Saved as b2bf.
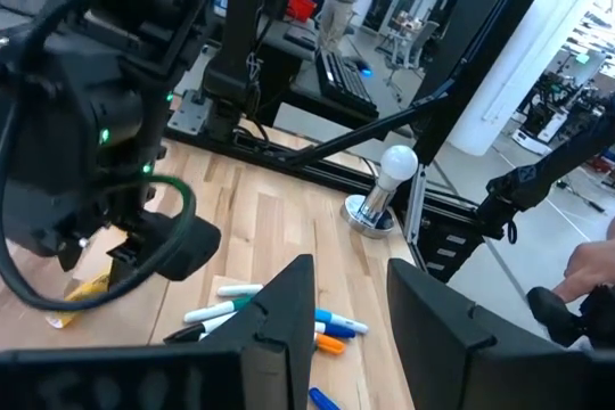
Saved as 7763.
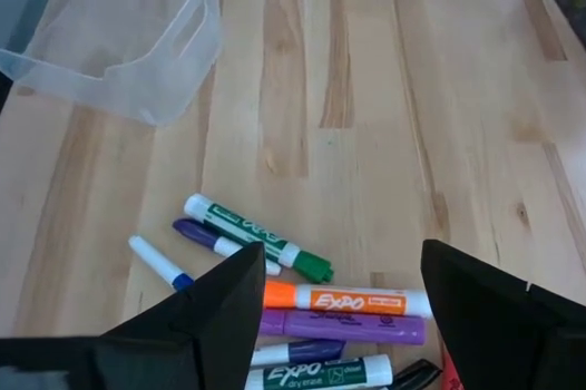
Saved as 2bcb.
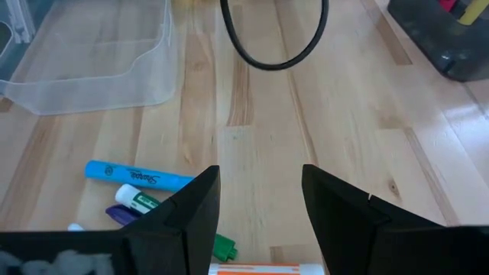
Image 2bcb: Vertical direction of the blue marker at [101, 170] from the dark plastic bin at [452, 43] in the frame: down
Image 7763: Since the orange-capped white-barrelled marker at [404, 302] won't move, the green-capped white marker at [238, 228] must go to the right in the image to meet it.
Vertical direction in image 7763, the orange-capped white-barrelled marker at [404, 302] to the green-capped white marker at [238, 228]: up.
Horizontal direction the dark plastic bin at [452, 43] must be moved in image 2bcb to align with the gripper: left.
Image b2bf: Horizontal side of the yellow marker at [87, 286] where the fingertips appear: right
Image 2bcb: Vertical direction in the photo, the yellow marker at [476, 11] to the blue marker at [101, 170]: down.
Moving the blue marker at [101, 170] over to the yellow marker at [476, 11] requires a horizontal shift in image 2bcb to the right.
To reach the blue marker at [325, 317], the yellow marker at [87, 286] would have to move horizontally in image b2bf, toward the right.
